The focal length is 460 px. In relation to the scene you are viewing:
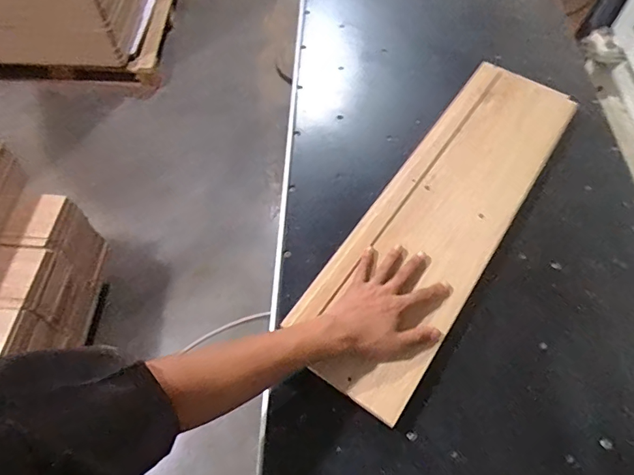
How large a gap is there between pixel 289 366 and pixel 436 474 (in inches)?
8.54

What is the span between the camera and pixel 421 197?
72.1 centimetres

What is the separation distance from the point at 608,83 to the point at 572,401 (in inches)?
43.39

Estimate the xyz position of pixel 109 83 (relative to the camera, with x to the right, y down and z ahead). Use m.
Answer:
(-0.942, -0.699, 2.081)

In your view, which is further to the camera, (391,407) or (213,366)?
(391,407)

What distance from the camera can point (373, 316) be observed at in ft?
1.869

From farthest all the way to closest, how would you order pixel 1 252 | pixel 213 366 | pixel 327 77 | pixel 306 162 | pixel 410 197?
pixel 1 252, pixel 327 77, pixel 306 162, pixel 410 197, pixel 213 366

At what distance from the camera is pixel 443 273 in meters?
0.651

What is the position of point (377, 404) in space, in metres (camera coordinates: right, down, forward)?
(0.073, 0.204, 0.557)

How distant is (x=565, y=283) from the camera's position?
68.2 cm

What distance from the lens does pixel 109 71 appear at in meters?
2.105

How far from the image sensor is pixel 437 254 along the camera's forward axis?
26.35 inches

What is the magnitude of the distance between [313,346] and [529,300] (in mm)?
341

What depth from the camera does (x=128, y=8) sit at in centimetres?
227.1

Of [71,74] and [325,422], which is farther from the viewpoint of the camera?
[71,74]

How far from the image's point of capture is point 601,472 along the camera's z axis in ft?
1.792

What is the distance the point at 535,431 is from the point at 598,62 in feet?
3.847

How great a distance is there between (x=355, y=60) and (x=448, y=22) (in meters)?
0.239

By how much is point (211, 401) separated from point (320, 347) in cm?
13.2

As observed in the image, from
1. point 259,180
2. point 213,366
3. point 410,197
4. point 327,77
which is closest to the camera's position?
point 213,366

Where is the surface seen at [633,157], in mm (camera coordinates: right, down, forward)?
(809, -204, 1169)

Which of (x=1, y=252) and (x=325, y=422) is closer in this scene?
(x=325, y=422)

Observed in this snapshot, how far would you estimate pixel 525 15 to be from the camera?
3.196 feet
